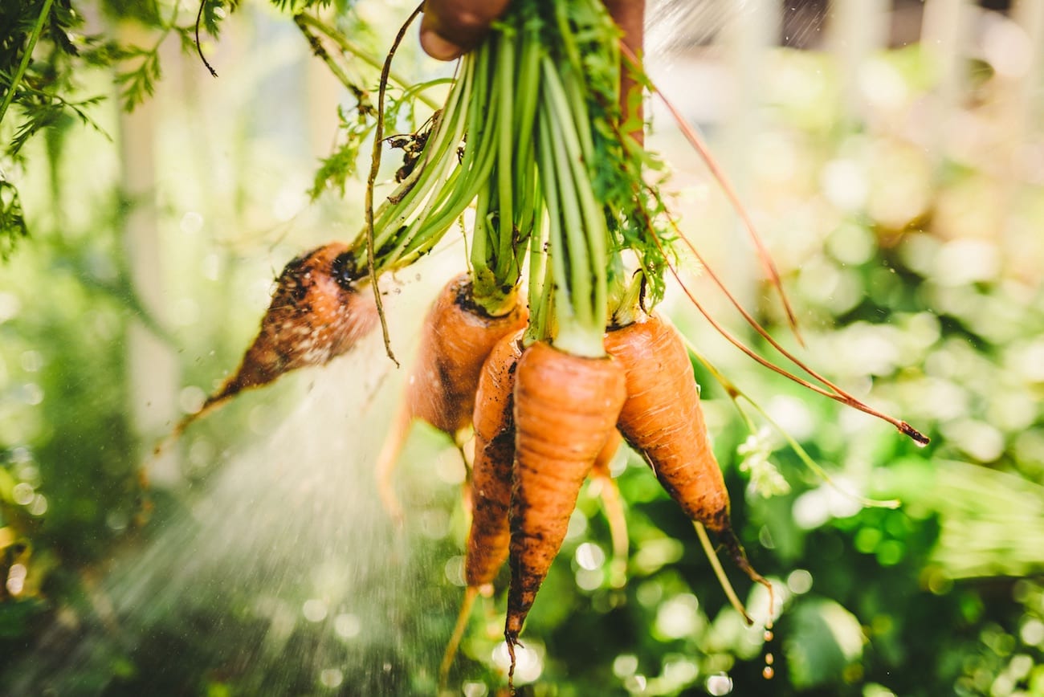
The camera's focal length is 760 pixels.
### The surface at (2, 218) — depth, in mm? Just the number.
312

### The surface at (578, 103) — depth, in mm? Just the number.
232

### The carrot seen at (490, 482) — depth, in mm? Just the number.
313

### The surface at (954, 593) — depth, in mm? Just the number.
469

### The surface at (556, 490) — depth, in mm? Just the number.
264

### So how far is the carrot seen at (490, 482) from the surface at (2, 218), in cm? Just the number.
22.8

